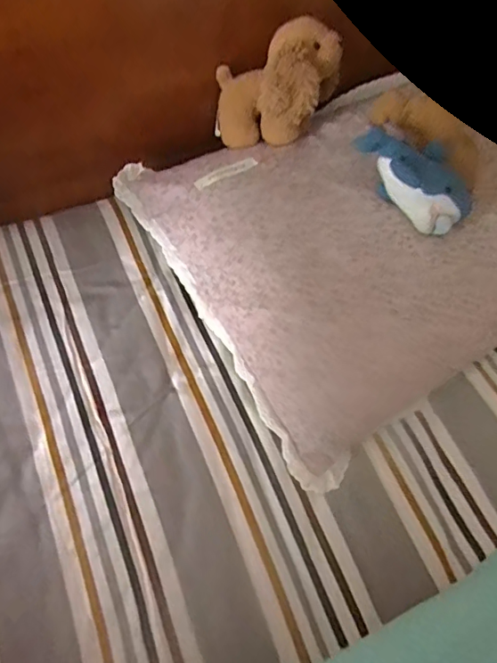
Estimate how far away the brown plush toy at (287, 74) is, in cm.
65.4
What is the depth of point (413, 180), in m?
0.597
